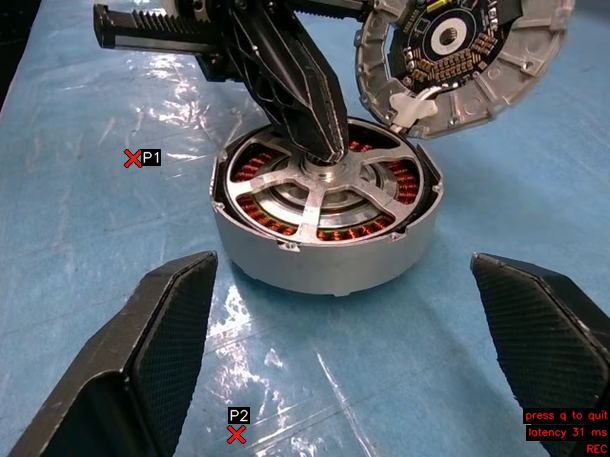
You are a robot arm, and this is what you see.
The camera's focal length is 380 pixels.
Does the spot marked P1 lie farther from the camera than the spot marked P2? yes
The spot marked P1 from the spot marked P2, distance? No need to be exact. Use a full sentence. The estimated distance from the spot marked P2 to the spot marked P1 is 18cm.
